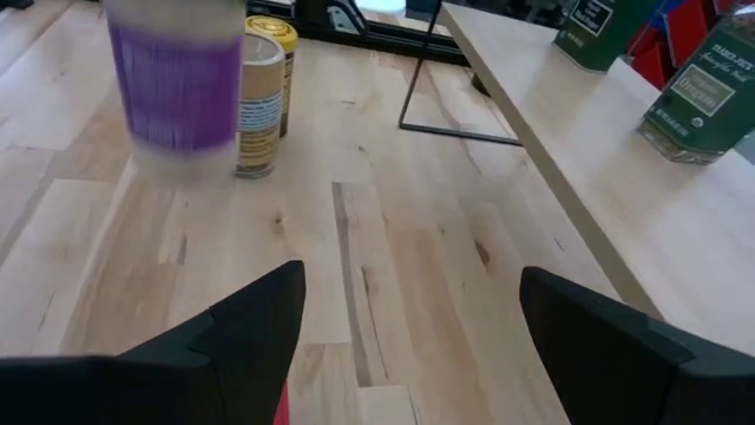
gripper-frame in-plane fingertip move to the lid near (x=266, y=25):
11 cm to the left, 10 cm up
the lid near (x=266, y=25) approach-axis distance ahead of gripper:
27 cm
